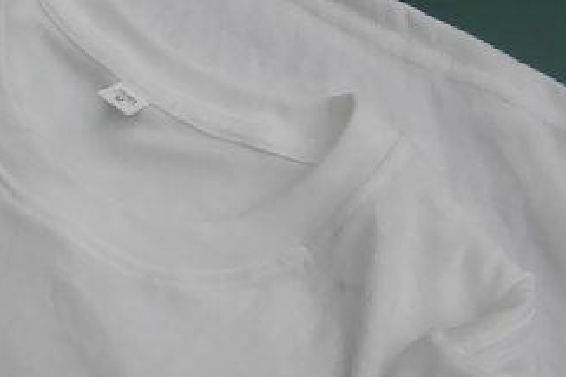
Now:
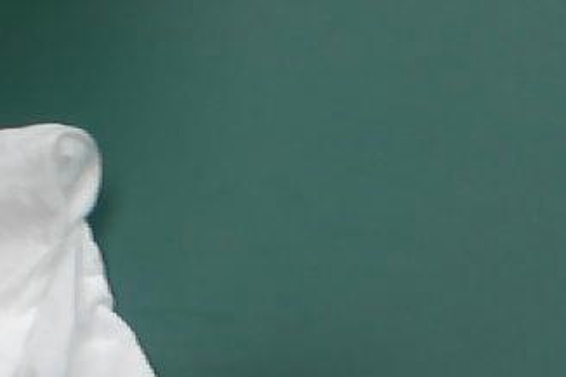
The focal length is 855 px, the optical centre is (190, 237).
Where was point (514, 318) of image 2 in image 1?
out of view
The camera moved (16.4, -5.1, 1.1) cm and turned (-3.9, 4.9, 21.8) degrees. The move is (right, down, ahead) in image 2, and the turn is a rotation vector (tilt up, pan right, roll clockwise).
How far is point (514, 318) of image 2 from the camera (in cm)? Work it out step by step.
Same point in image 1: out of view, so can't triangulate
Depth by eye ≈ 27.8 cm
